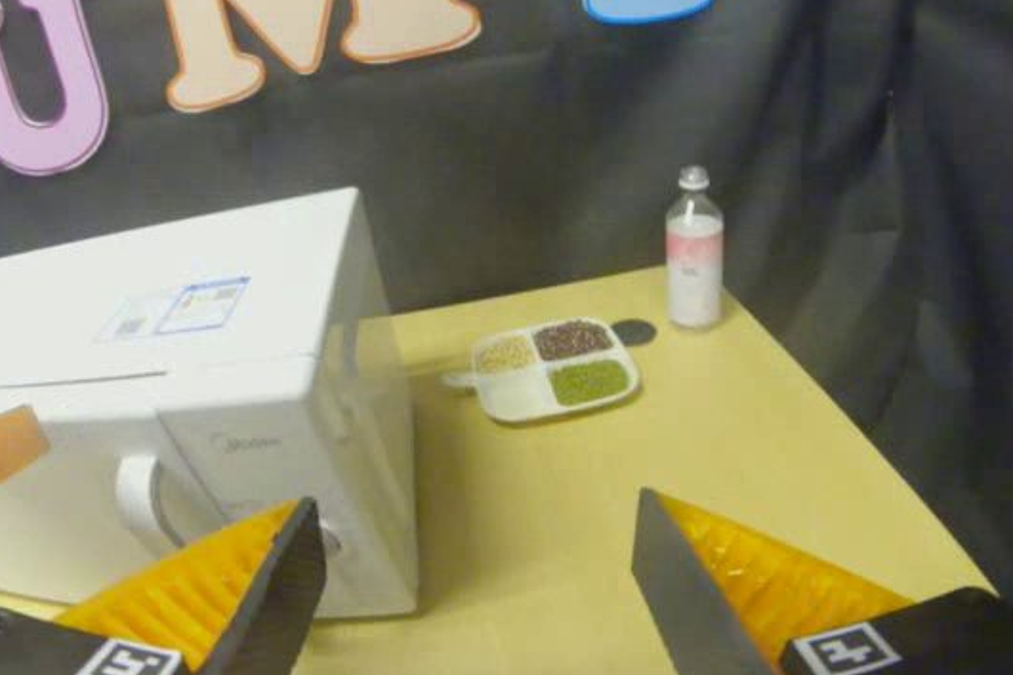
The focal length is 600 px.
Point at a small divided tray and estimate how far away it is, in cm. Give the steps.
Pixel: (554, 367)
Edge pixels: (460, 387), (628, 354)
Size in pixels = sqrt((628 - 460)^2 + (387 - 354)^2) = 171 px
Physical size ≈ 17.8 cm
Distance from the camera = focal length * physical size / size in pixels = 600 * 17.8 / 171 = 62.5 cm
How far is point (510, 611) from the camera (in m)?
0.35
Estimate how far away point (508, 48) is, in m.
0.62
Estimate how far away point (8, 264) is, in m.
0.48
